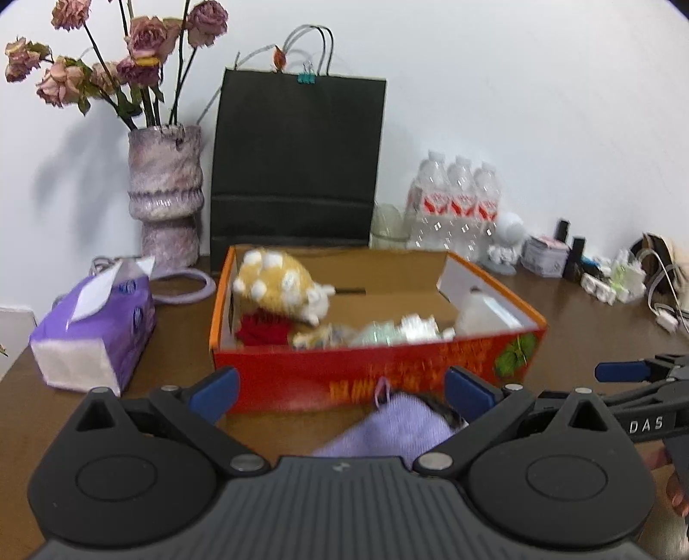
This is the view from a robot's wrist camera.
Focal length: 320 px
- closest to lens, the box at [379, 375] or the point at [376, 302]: the box at [379, 375]
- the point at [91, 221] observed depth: 0.503 metres
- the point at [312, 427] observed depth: 0.246 metres
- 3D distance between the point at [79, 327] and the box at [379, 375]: 0.262 metres
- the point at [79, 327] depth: 0.207 metres
